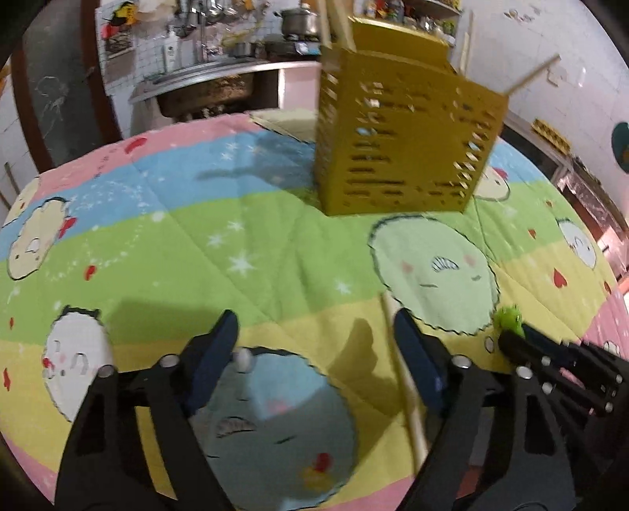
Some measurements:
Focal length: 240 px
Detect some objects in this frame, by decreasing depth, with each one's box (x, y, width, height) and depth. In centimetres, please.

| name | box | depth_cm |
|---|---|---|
| metal cooking pot | [228, 42, 31, 16] | 95.6 |
| gas stove | [265, 39, 56, 22] | 91.3 |
| metal sink | [151, 56, 106, 29] | 76.9 |
| gold metal basket | [314, 17, 194, 198] | 14.4 |
| small green object | [493, 305, 32, 33] | 13.0 |
| wooden chopstick | [382, 291, 47, 182] | 10.5 |

